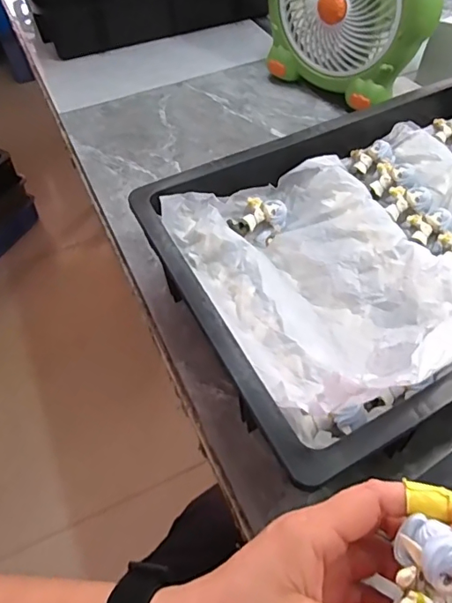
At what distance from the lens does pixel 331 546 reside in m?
0.238

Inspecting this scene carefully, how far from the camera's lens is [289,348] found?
1.318 feet

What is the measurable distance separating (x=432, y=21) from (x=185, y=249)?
40.2cm

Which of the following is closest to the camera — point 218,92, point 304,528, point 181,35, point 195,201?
point 304,528

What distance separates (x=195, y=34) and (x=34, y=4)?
258 mm

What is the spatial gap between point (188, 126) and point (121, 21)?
0.243m

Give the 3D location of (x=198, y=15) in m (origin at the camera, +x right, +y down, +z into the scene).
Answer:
(-0.047, -0.487, 0.799)

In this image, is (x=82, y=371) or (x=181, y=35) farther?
(x=82, y=371)

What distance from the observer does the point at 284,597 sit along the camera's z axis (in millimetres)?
230

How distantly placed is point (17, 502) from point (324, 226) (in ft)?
4.286

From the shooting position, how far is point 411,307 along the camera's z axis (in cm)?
42.5

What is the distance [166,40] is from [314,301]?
1.956 feet

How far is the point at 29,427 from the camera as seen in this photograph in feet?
4.981

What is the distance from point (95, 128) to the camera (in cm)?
68.1

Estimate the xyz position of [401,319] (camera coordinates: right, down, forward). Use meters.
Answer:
(0.149, 0.014, 0.426)

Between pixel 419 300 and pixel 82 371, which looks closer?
pixel 419 300

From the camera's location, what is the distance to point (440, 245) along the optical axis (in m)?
0.480

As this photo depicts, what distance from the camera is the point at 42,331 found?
1610mm

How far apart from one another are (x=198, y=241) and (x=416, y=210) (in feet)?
0.737

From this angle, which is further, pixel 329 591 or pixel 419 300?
pixel 419 300

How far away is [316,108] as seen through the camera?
2.269 ft

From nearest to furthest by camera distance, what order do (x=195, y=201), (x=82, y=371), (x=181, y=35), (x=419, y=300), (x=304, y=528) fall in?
(x=304, y=528)
(x=419, y=300)
(x=195, y=201)
(x=181, y=35)
(x=82, y=371)

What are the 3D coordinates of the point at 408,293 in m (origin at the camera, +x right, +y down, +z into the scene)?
(0.158, -0.008, 0.431)
